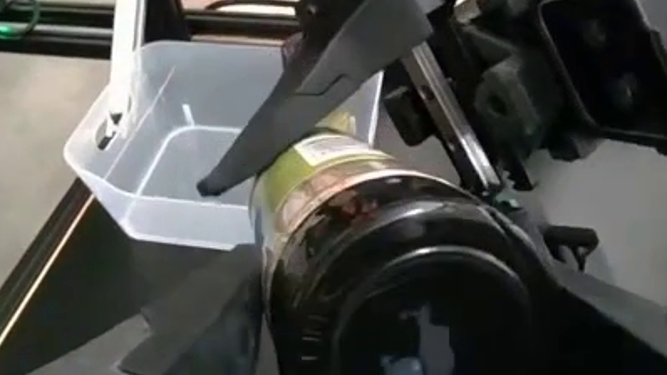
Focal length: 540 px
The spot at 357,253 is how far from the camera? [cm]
Around 7.7 cm.
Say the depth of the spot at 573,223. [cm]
The camera is 39.3 cm from the spot at 573,223.
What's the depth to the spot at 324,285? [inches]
The depth is 3.0 in.
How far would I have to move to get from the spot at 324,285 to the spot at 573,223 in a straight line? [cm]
That's roughly 36.2 cm.
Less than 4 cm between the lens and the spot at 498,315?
no
